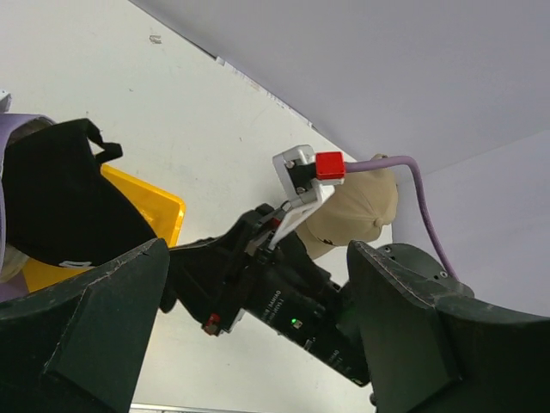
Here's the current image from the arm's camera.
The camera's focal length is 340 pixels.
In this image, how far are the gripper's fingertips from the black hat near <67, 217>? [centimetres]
23.7 cm
